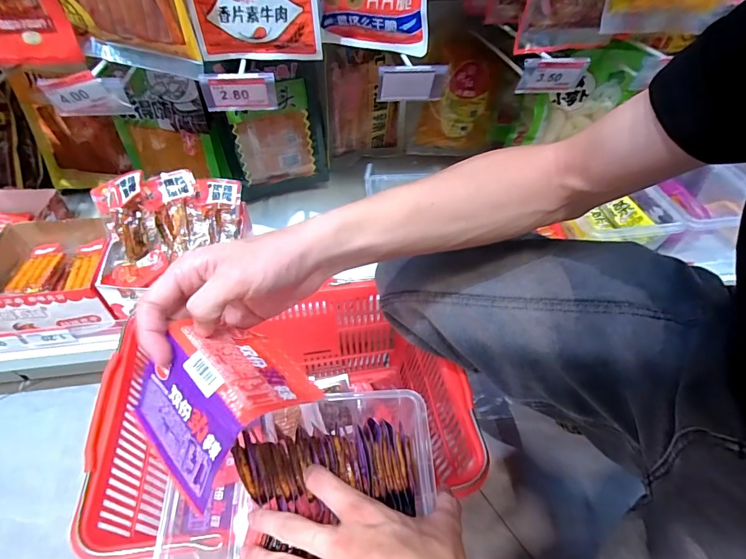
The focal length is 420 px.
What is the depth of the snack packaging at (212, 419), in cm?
27.5
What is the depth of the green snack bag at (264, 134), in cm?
75.6
